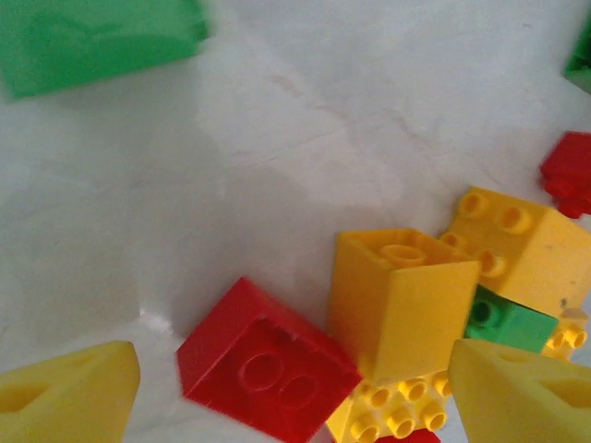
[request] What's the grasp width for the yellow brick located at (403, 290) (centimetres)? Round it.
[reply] 4
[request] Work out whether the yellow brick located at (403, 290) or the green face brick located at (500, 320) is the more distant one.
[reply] green face brick
